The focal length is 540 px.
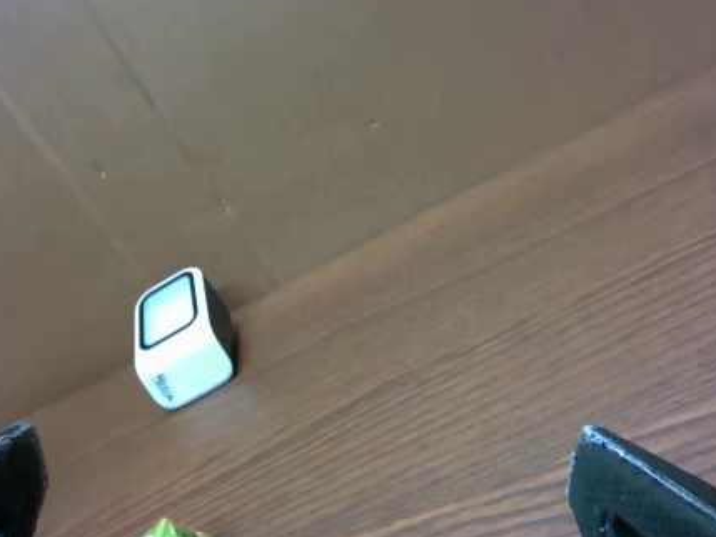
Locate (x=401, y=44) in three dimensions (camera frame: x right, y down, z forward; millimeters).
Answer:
(43, -229, 553)

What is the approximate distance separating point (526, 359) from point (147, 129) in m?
0.46

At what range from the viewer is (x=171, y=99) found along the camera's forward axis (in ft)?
1.85

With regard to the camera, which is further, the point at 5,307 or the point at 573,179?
the point at 5,307

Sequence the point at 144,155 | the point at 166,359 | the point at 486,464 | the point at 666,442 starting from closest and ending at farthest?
the point at 666,442, the point at 486,464, the point at 166,359, the point at 144,155

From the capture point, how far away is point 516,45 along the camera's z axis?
55.9cm

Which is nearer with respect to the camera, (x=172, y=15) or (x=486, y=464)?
(x=486, y=464)

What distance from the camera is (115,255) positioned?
64.6cm

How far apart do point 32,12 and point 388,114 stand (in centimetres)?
38.4

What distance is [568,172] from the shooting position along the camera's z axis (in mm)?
550

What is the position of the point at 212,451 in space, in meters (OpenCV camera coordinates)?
(-0.124, 0.155, 0.453)

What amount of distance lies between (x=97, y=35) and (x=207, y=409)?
399 mm

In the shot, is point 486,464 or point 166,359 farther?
point 166,359

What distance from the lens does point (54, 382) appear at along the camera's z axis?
73.2 centimetres

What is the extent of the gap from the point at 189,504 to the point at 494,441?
0.24m

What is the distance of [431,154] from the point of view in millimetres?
607

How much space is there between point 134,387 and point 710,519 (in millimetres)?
657

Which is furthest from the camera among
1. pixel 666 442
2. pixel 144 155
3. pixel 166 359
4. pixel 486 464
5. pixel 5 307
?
pixel 5 307

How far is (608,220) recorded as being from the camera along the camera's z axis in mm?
453

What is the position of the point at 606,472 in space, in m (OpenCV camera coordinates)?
(0.039, 0.032, 0.089)

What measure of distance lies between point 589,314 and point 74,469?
1.689 feet

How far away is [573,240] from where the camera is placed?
0.45 meters

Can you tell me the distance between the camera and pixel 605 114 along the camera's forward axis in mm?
597
